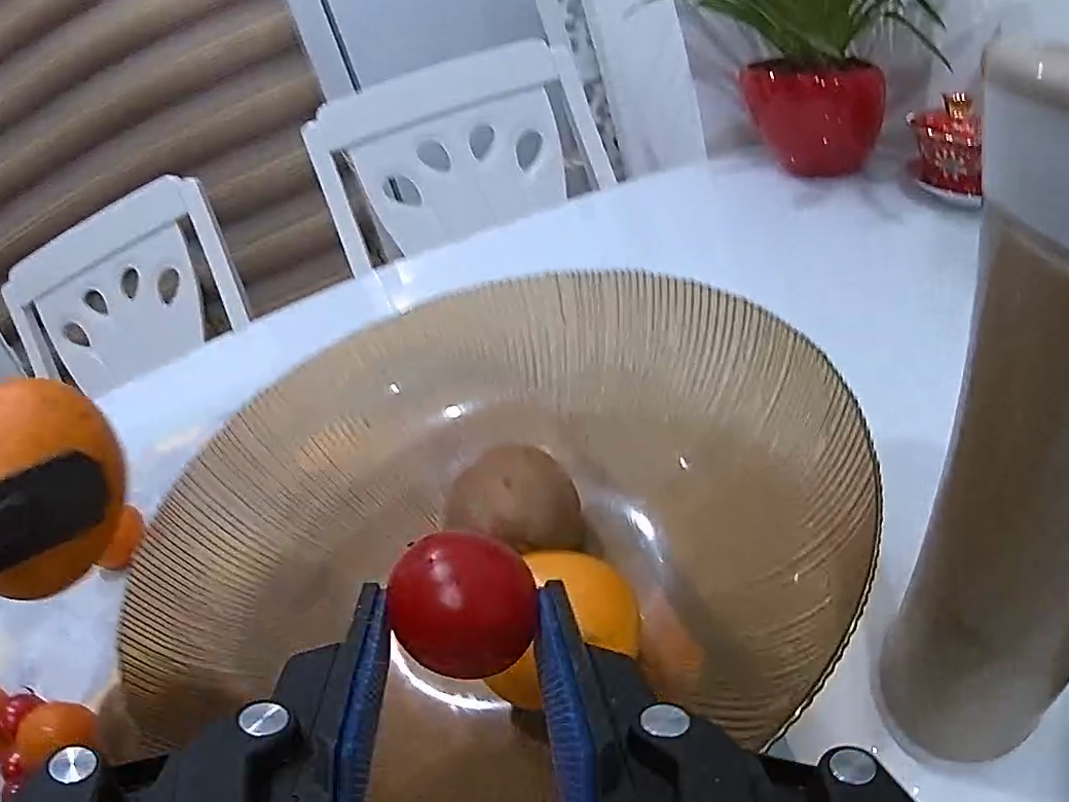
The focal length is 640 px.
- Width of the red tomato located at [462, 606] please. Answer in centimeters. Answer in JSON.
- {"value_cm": 2.7}
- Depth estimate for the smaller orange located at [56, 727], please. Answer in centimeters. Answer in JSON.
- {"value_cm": 21.6}
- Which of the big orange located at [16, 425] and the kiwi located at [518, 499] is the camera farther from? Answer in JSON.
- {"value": "kiwi"}
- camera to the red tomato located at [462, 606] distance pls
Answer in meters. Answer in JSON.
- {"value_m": 0.108}
